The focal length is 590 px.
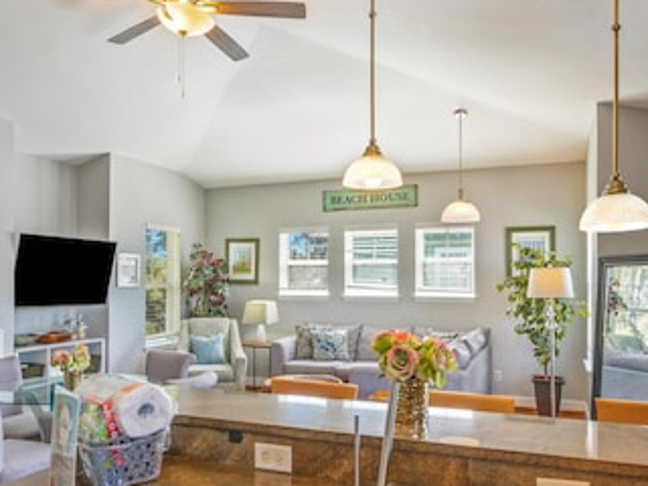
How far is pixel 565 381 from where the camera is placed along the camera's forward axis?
6.23m

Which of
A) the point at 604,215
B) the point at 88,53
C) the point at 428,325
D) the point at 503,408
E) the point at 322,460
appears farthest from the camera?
the point at 428,325

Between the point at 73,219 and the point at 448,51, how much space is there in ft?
15.0

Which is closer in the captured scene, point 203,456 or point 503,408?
point 203,456

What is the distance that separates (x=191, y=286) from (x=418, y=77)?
4.04 meters

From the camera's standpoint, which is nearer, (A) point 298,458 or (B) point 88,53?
(A) point 298,458

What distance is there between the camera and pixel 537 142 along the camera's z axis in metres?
6.31

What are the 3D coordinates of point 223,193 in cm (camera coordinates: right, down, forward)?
(-137, -67, 833)

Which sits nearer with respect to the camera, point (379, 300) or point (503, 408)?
point (503, 408)

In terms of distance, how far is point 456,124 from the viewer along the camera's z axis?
6243 mm

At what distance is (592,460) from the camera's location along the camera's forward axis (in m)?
1.40

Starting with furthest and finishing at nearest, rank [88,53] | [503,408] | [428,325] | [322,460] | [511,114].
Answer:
[428,325] → [511,114] → [88,53] → [503,408] → [322,460]

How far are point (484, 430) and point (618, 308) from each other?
3505mm

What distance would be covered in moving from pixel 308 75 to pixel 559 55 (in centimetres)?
259

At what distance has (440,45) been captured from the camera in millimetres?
4068

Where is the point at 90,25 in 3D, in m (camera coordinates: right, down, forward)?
(-1.76, -1.64, 4.68)

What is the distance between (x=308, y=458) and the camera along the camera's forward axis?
1.73 meters

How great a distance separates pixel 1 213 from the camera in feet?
17.4

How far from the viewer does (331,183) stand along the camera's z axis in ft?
25.6

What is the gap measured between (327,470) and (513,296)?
14.8 feet

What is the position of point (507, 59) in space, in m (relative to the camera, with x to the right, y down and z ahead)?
(1.26, -1.24, 4.02)

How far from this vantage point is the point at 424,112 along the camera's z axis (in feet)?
20.0

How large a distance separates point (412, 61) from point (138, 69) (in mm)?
2412
